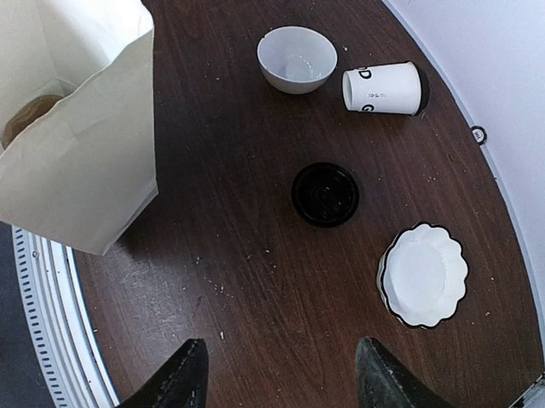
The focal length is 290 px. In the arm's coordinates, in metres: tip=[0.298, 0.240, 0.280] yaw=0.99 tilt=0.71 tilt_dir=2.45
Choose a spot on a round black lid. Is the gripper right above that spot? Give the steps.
Round black lid: pixel (324, 189)
Where the gripper would land: (262, 305)
Error right in the image: about 0.085 m
Error up in the image: about 0.151 m
Image right, in the arm's axes = (cos(yaw), sin(yaw)) = (cos(0.99), sin(0.99)) = (0.549, 0.836)
Image up, in the arm's axes = (-sin(yaw), cos(yaw)) = (-0.836, 0.549)
Move = error right * image right + error up * image up = 0.085 * (0.549, 0.836) + 0.151 * (-0.836, 0.549) = (-0.080, 0.154) m
Target = tip + move = (0.298, 0.240) + (-0.080, 0.154) = (0.218, 0.394) m
Distance to move = sqrt((-0.080)^2 + 0.154^2) = 0.174 m
Lined up (within 0.02 m)? 0.174 >= 0.02, so no
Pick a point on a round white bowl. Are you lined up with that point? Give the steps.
Round white bowl: pixel (295, 55)
Where the gripper would land: (262, 305)
Error right in the image: about 0.053 m
Error up in the image: about 0.371 m
Image right, in the arm's axes = (cos(yaw), sin(yaw)) = (cos(0.99), sin(0.99)) = (0.549, 0.836)
Image up, in the arm's axes = (-sin(yaw), cos(yaw)) = (-0.836, 0.549)
Move = error right * image right + error up * image up = 0.053 * (0.549, 0.836) + 0.371 * (-0.836, 0.549) = (-0.281, 0.248) m
Target = tip + move = (0.298, 0.240) + (-0.281, 0.248) = (0.017, 0.488) m
Distance to move = sqrt((-0.281)^2 + 0.248^2) = 0.375 m
Lined up (within 0.02 m)? 0.375 >= 0.02, so no
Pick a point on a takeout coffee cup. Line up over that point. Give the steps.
Takeout coffee cup: pixel (394, 88)
Where the gripper would land: (262, 305)
Error right in the image: about 0.183 m
Error up in the image: about 0.278 m
Image right, in the arm's axes = (cos(yaw), sin(yaw)) = (cos(0.99), sin(0.99)) = (0.549, 0.836)
Image up, in the arm's axes = (-sin(yaw), cos(yaw)) = (-0.836, 0.549)
Move = error right * image right + error up * image up = 0.183 * (0.549, 0.836) + 0.278 * (-0.836, 0.549) = (-0.132, 0.306) m
Target = tip + move = (0.298, 0.240) + (-0.132, 0.306) = (0.166, 0.546) m
Distance to move = sqrt((-0.132)^2 + 0.306^2) = 0.333 m
Lined up before moving (within 0.02 m)? 0.333 >= 0.02, so no
